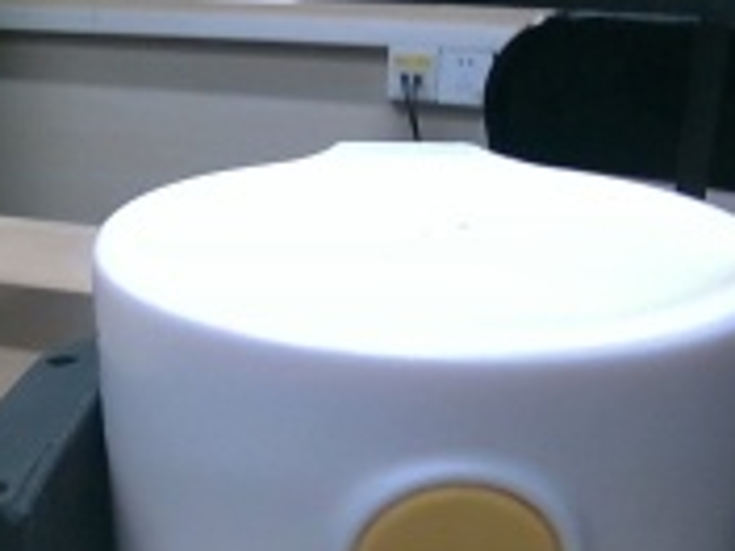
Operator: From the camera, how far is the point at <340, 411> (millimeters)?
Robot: It's roughly 63 mm from the lens.
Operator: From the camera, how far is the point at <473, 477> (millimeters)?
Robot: It's roughly 63 mm from the lens.
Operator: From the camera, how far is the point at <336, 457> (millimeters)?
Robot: It's roughly 64 mm from the lens.
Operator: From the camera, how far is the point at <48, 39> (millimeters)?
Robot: It's roughly 1696 mm from the lens.
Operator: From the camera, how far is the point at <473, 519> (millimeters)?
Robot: It's roughly 64 mm from the lens.
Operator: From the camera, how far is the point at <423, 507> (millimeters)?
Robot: It's roughly 64 mm from the lens.
